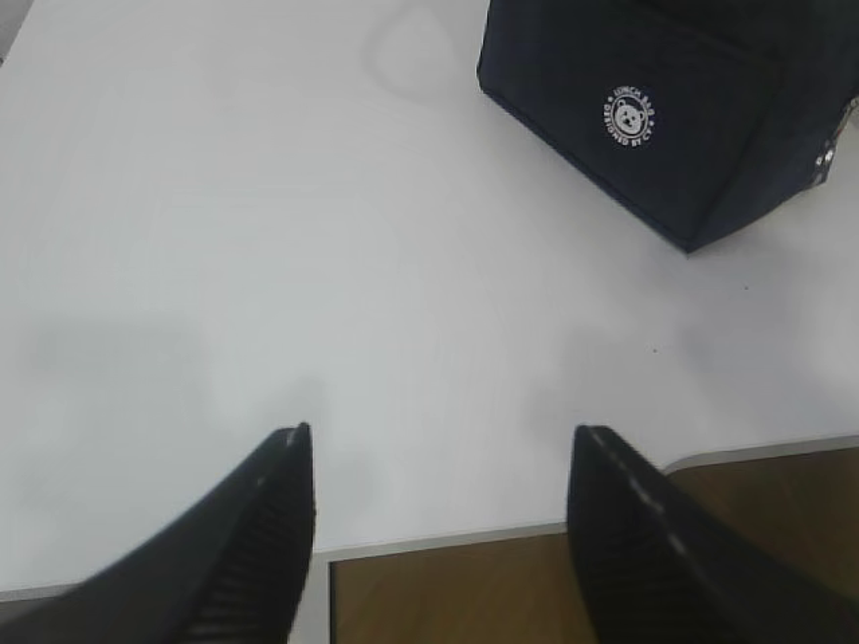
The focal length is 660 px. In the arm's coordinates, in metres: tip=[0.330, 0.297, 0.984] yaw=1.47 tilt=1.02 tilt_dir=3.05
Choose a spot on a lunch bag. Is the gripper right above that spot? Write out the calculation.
Lunch bag: at (671, 108)
Going straight down, the gripper lands: below the picture
Gap right in the picture ≈ 0.115 m
Gap up in the picture ≈ 0.232 m
Picture right, in the arm's axes = (cos(yaw), sin(yaw)) = (cos(1.47), sin(1.47)) = (0.101, 0.995)
Picture up, in the arm's axes = (-sin(yaw), cos(yaw)) = (-0.995, 0.101)
Move = gap right × picture right + gap up × picture up = 0.115 × (0.101, 0.995) + 0.232 × (-0.995, 0.101) = (-0.219, 0.138) m
New position = tip + move = (0.330, 0.297) + (-0.219, 0.138) = (0.111, 0.435) m
Distance to move = √((-0.219)² + 0.138²) = 0.259 m
Lined up (within 0.02 m)? 0.259 ≥ 0.02, so no
